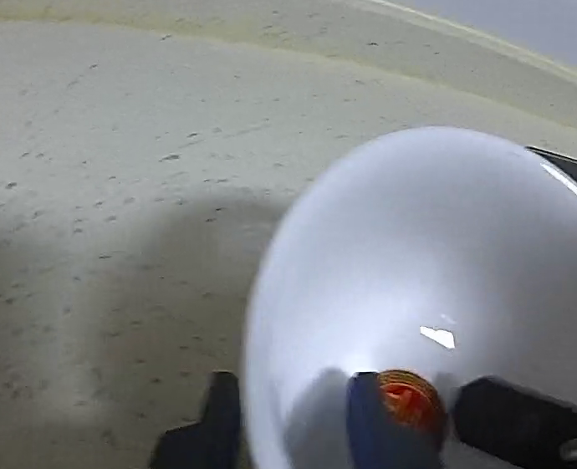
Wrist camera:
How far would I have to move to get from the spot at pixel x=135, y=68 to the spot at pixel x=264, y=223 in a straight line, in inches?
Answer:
About 4.1 inches apart.
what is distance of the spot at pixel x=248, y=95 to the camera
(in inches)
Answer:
Approximately 8.7 inches.
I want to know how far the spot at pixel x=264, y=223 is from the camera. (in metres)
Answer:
I'd estimate 0.170 metres.
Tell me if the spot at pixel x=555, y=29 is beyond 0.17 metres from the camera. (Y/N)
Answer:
Y
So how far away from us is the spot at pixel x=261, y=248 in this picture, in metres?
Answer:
It's about 0.162 metres away.
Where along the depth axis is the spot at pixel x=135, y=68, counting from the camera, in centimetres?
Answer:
21.6 centimetres.
